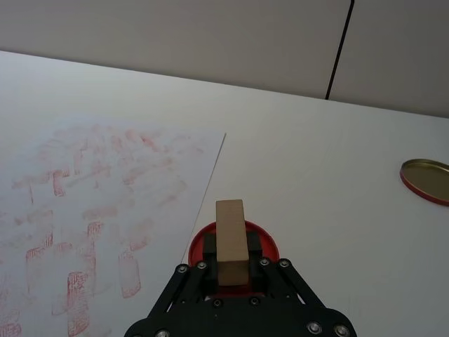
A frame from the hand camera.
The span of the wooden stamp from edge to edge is 0.7 inches.
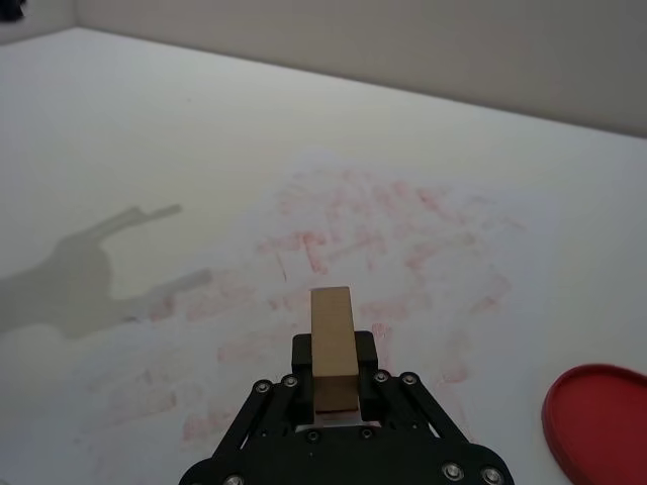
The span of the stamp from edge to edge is 0.7 inches.
